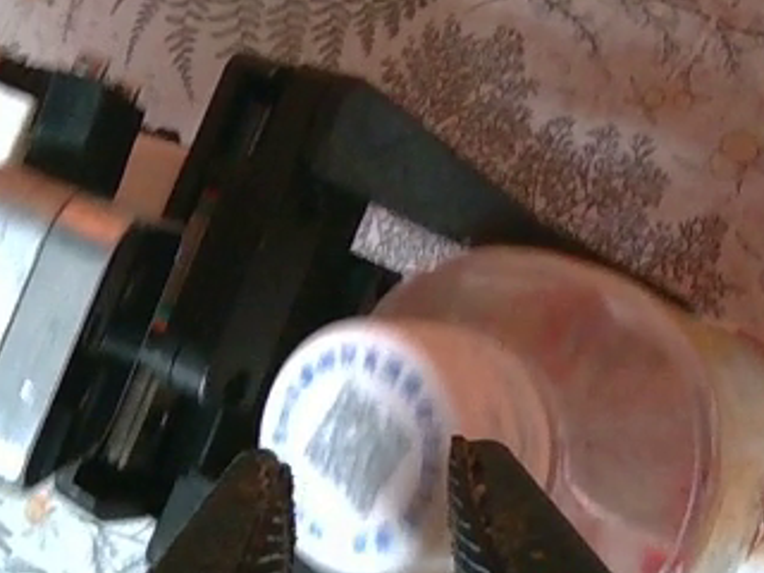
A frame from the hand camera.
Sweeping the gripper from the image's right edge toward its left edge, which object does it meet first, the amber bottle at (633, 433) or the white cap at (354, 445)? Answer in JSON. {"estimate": "the amber bottle"}
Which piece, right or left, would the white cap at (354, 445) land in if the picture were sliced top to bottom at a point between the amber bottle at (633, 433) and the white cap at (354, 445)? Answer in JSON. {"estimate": "left"}
